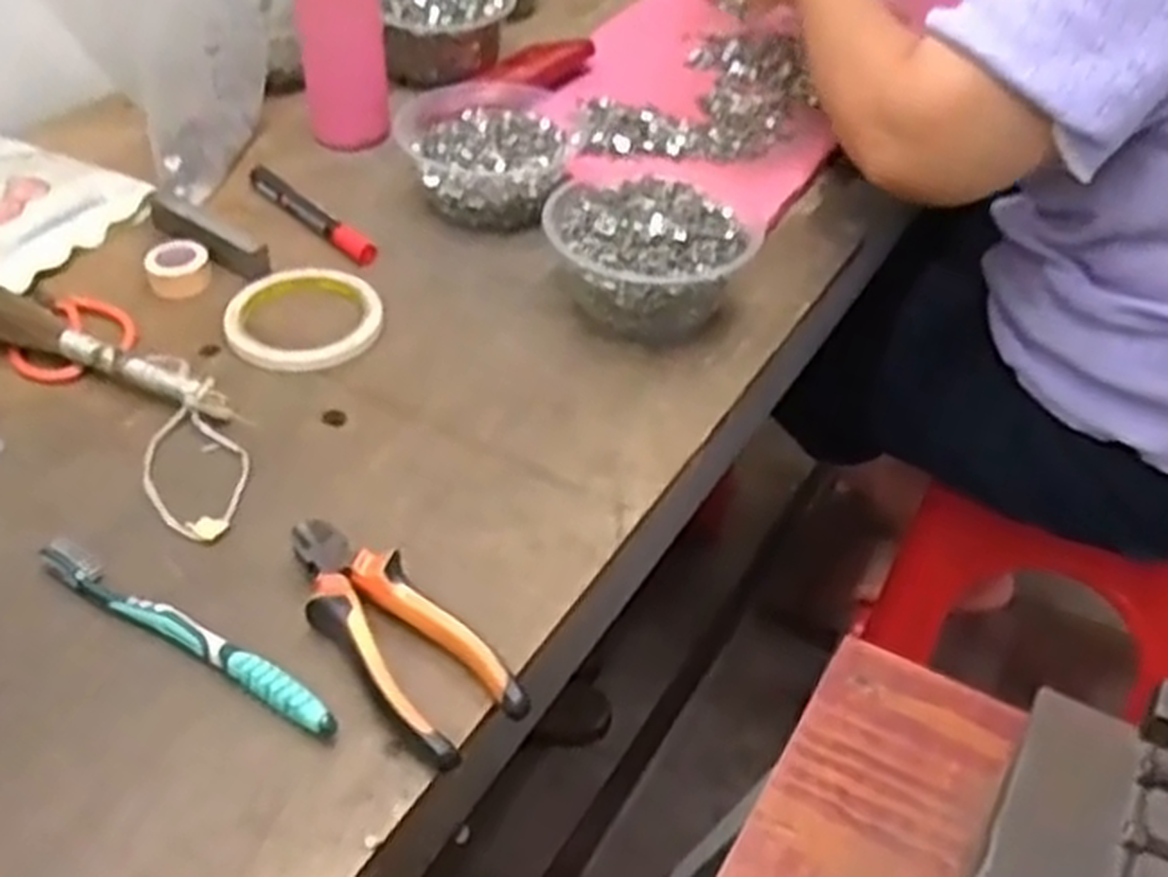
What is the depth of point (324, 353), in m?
0.725
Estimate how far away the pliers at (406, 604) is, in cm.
53.7
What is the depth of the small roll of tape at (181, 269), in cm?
74.3
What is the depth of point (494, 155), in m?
0.822
